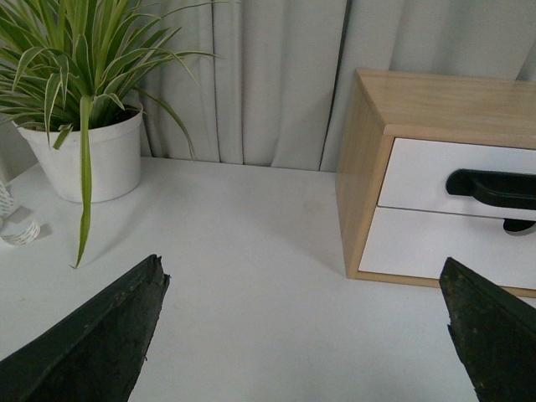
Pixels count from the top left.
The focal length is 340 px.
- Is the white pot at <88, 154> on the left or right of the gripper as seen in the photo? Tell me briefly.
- Looks like left.
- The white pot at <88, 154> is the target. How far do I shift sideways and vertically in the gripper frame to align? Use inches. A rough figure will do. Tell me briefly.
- Shift 9 inches to the left and 3 inches down.
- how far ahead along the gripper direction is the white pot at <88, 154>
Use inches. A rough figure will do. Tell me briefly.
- Looks like 12 inches.
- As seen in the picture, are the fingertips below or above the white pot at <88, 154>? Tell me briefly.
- The fingertips appear below the white pot at <88, 154> in the picture.
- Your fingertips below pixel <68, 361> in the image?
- No.
